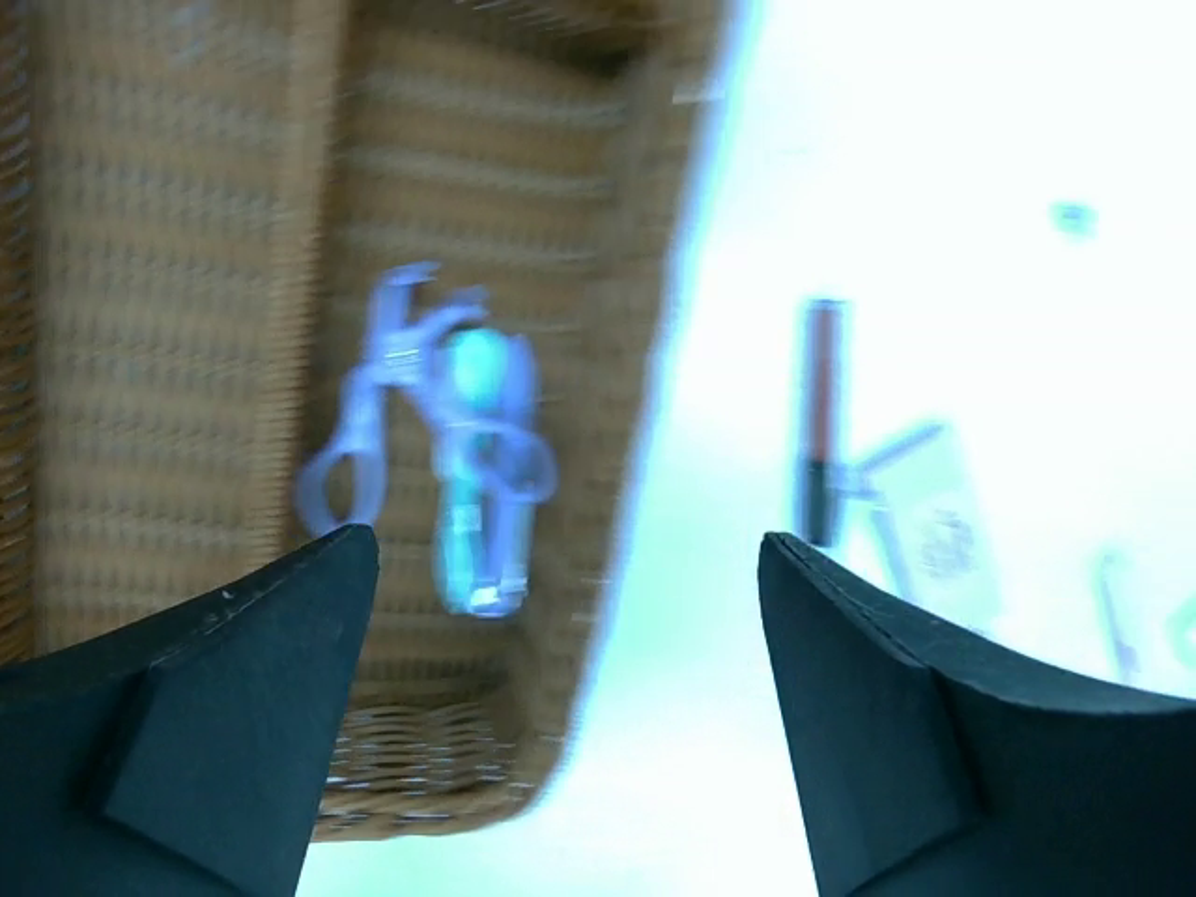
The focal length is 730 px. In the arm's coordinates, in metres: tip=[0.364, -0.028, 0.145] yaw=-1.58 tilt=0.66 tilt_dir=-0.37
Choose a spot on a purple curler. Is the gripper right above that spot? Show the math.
Purple curler: pixel (400, 355)
Spot straight below the gripper: (489, 424)
Offset right in the image: about -0.029 m
Offset up in the image: about 0.024 m
Image right, in the arm's axes = (cos(yaw), sin(yaw)) = (cos(-1.58), sin(-1.58)) = (-0.009, -1.000)
Image up, in the arm's axes = (-sin(yaw), cos(yaw)) = (1.000, -0.009)
Move = offset right * image right + offset up * image up = -0.029 * (-0.009, -1.000) + 0.024 * (1.000, -0.009) = (0.024, 0.029) m
Target = tip + move = (0.364, -0.028) + (0.024, 0.029) = (0.388, 0.001) m
Distance to move = sqrt(0.024^2 + 0.029^2) = 0.038 m
Lined up (within 0.02 m)? 0.038 >= 0.02, so no
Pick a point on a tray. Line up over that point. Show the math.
Tray: pixel (169, 225)
Spot straight below the gripper: (489, 424)
Offset right in the image: about -0.097 m
Offset up in the image: about 0.066 m
Image right, in the arm's axes = (cos(yaw), sin(yaw)) = (cos(-1.58), sin(-1.58)) = (-0.009, -1.000)
Image up, in the arm's axes = (-sin(yaw), cos(yaw)) = (1.000, -0.009)
Move = offset right * image right + offset up * image up = -0.097 * (-0.009, -1.000) + 0.066 * (1.000, -0.009) = (0.067, 0.096) m
Target = tip + move = (0.364, -0.028) + (0.067, 0.096) = (0.431, 0.068) m
Distance to move = sqrt(0.067^2 + 0.096^2) = 0.117 m
Lined up already (within 0.02 m)? 0.117 >= 0.02, so no
